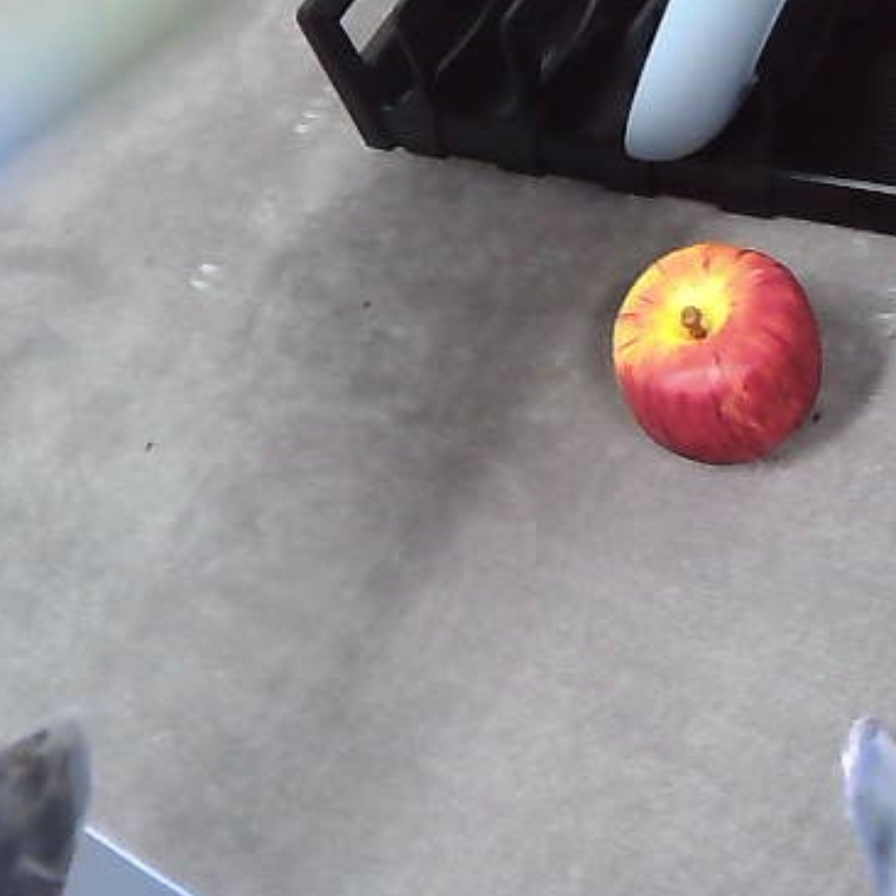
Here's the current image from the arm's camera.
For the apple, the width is 6.8 centimetres.
